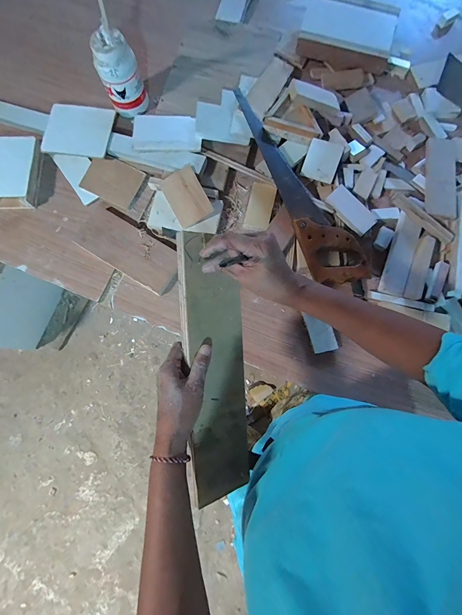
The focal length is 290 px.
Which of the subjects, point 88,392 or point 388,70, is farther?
point 88,392

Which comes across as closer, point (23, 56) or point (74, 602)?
point (23, 56)

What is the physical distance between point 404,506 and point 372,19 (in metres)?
0.917

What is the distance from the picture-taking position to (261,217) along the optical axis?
22.85 inches

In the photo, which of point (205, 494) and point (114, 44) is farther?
point (114, 44)

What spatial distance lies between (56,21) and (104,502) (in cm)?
158.9

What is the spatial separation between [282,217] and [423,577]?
0.524 meters

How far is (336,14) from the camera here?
2.092 feet

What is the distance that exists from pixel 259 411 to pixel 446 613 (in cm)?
113.6

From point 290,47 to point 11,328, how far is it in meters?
1.316

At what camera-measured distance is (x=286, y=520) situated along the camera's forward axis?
253 millimetres

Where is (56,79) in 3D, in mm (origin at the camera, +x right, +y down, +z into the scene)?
(-413, -542, 680)

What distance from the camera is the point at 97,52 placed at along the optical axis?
1.745 feet

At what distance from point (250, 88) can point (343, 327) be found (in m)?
0.581

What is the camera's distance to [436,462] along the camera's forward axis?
0.219 m

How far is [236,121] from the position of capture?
0.596 metres

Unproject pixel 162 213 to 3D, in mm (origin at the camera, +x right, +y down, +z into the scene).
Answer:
(-139, -191, 582)

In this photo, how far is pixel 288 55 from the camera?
67.0cm

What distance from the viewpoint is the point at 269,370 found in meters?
0.537

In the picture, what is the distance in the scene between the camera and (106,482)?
1204 millimetres

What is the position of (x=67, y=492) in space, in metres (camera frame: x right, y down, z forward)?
(-0.683, 0.777, 1.200)

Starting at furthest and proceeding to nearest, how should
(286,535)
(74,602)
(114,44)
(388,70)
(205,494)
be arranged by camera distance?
(74,602)
(388,70)
(114,44)
(205,494)
(286,535)

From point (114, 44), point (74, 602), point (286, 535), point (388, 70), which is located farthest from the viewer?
point (74, 602)
